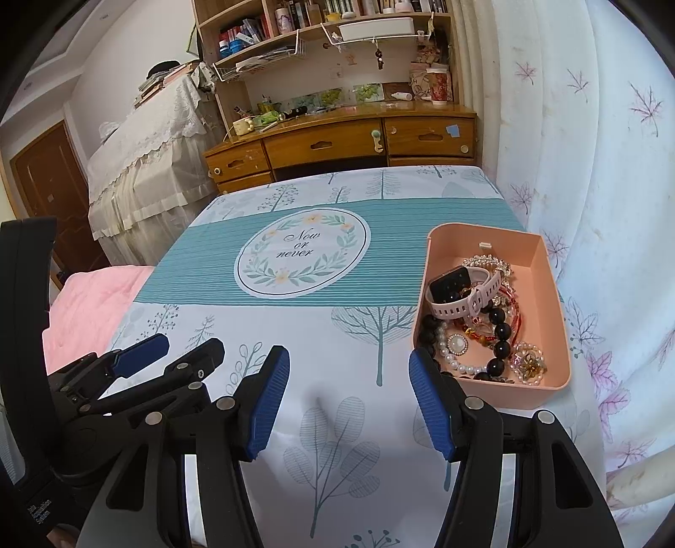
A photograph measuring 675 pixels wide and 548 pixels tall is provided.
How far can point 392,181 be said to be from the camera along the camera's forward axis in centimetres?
46.3

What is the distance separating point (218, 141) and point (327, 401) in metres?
1.476

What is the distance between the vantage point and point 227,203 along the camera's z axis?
558mm

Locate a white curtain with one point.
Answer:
(612, 211)

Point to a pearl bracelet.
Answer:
(454,358)

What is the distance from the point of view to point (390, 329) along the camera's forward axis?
0.239 meters

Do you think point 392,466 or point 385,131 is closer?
point 392,466

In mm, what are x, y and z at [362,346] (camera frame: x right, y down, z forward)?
(13, 52, 233)

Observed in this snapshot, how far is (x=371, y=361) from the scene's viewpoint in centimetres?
22.1

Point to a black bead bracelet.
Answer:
(500, 337)

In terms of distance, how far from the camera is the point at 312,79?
3.577 ft

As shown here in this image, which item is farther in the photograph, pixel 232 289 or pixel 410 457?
pixel 232 289

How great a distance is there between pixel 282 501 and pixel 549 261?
31.8 centimetres

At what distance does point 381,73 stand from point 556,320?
1.457m

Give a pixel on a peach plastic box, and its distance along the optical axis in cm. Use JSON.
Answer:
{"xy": [553, 295], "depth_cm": 17.9}

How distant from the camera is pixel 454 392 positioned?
0.081 m

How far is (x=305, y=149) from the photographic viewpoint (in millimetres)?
917

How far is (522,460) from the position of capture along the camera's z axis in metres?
0.052

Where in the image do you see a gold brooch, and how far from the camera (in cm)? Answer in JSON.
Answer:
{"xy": [527, 363], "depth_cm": 17.3}

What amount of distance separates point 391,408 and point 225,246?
1.223 feet

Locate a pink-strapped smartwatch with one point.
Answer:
(460, 291)

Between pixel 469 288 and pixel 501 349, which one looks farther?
pixel 469 288

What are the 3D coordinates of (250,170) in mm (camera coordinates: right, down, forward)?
(-440, -536, 1016)
